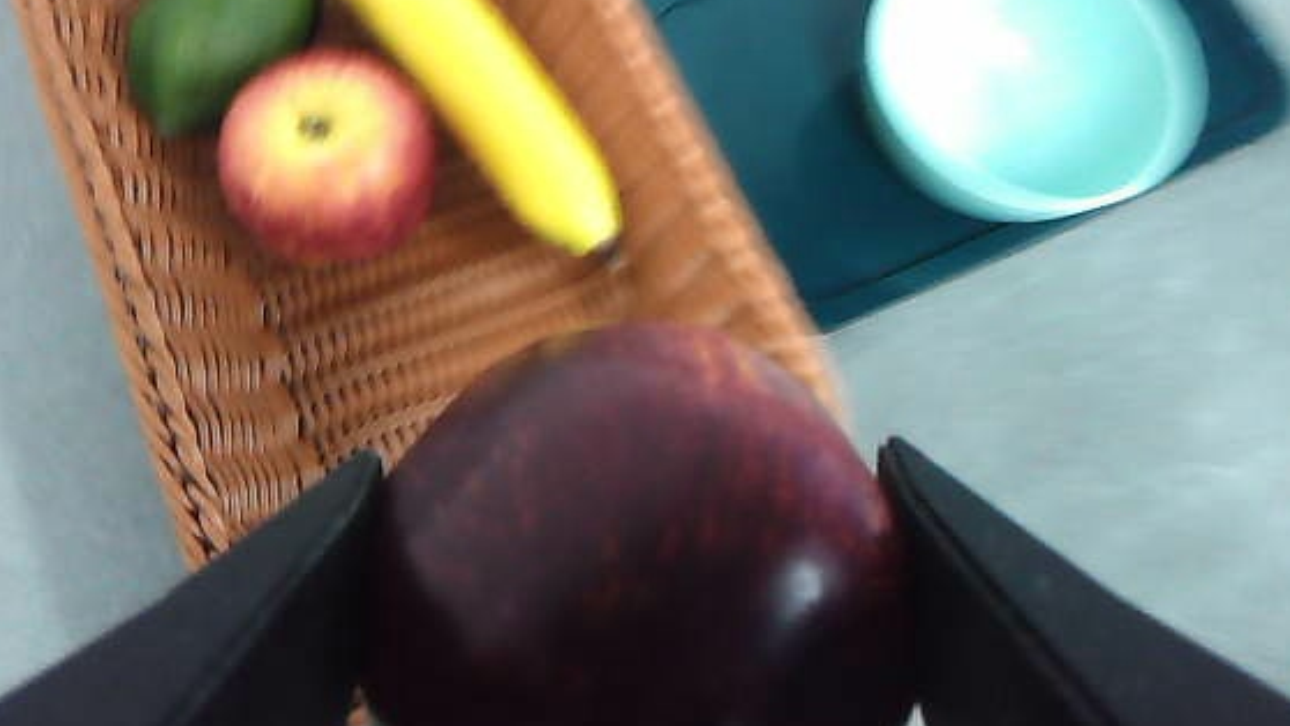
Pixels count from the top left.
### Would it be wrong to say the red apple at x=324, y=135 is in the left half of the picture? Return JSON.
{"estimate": "no"}

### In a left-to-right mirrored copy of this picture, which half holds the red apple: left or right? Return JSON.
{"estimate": "right"}

